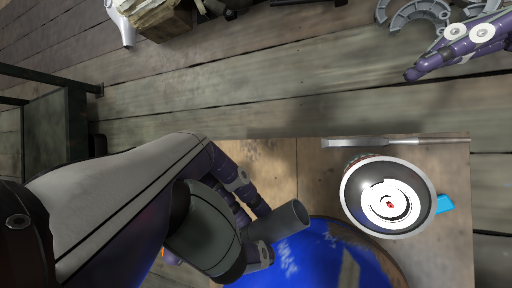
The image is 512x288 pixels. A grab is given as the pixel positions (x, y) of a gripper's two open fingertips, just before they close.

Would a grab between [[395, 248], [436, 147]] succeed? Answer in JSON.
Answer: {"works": false, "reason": "slips"}

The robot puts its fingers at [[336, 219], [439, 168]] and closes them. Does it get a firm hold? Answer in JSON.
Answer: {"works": true}

